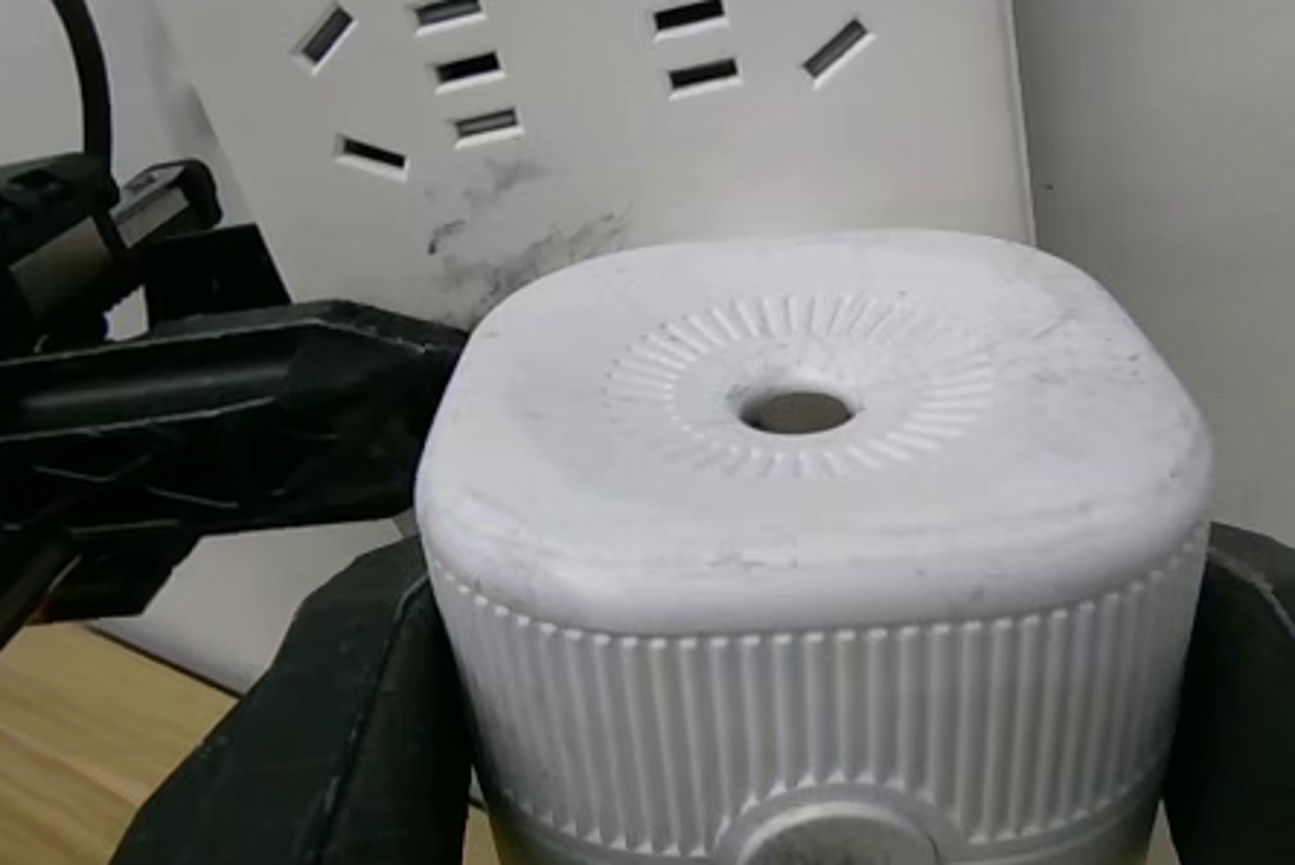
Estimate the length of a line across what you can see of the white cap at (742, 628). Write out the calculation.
Physical span ≈ 4.9 cm
Endpoints: (454, 646), (1192, 601)
Span in the image = √((1192 - 454)² + (646 - 601)²) = 739 px
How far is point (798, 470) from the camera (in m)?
0.076
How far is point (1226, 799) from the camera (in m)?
0.079
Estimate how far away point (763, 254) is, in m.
0.108
